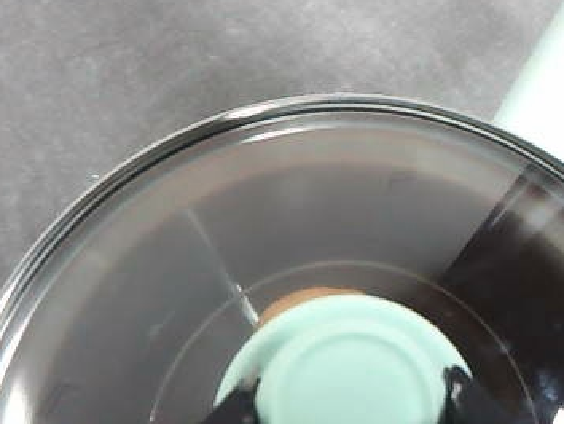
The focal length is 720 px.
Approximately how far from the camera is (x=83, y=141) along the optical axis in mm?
340

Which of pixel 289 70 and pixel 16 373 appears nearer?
pixel 16 373

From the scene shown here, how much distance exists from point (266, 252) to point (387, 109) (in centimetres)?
4.6

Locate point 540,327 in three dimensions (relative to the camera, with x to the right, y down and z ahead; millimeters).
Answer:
(61, 27, 167)

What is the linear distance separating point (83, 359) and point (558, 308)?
0.110 meters

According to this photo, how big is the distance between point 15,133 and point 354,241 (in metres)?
0.222

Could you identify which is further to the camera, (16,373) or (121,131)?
(121,131)

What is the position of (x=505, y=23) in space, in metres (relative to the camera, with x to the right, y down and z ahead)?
(0.109, -0.092, 0.345)

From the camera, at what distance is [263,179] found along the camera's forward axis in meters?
0.173

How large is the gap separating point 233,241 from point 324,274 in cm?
2.4

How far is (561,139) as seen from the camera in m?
0.194

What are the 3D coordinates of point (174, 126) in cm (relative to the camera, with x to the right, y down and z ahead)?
(-4.9, -3.9, 33.9)

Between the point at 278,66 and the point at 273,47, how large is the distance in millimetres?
11

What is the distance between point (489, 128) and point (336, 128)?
3.6 cm

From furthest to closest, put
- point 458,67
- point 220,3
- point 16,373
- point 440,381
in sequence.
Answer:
point 220,3 → point 458,67 → point 16,373 → point 440,381

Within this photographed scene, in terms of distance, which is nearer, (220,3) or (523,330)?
(523,330)

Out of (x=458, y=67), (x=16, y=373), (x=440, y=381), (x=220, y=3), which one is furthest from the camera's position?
(x=220, y=3)

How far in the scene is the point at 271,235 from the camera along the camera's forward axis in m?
0.177

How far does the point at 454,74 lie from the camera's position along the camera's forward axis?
338mm

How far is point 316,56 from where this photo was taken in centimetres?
34.7

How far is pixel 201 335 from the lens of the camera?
17.9cm

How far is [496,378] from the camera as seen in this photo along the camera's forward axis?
0.557ft

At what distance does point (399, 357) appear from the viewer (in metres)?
0.106
